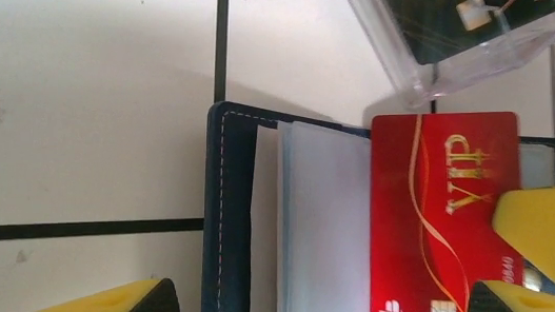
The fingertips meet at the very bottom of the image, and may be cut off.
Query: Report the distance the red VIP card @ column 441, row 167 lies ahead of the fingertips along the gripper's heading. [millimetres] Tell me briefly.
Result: About 66 mm along the axis.
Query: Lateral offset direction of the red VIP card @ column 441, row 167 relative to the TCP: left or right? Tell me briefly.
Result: The answer is right.
